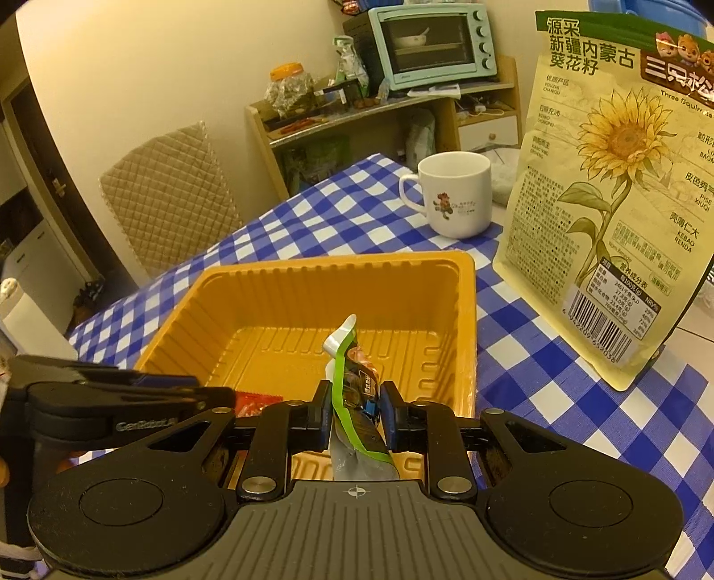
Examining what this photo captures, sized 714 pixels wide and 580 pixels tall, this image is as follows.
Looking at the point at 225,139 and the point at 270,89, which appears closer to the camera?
the point at 270,89

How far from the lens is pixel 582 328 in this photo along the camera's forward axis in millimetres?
223

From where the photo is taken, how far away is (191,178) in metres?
0.967

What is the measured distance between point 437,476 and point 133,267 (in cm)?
147.8

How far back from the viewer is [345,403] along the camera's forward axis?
0.119 metres

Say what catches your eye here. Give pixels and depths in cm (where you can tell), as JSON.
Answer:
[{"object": "quilted chair", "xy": [170, 196], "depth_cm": 96.7}, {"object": "red packet", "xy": [255, 402]}, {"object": "toaster oven", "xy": [433, 45], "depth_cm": 83.5}]

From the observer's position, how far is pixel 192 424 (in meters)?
0.080

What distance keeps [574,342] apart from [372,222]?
0.291 metres

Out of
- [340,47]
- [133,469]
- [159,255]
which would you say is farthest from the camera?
[159,255]

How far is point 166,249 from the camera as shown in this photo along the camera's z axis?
104.9 centimetres

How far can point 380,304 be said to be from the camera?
28.7cm

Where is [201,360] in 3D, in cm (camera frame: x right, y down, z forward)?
(-15.5, 5.2, 30.5)

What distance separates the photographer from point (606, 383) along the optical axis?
0.663 ft

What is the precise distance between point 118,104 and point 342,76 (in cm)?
83.6

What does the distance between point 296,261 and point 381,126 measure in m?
1.186

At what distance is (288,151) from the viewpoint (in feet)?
3.776

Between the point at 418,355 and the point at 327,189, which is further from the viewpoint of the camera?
the point at 327,189

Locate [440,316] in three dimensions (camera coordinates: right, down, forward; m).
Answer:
(0.069, 0.007, 0.269)
